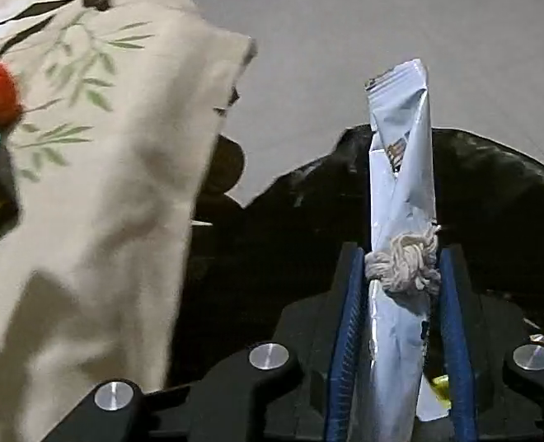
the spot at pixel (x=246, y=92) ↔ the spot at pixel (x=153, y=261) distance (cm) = 106
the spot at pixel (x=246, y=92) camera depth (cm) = 123
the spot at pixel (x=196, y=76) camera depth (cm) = 28
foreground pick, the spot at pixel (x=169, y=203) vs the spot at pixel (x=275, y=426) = spot at pixel (x=275, y=426)
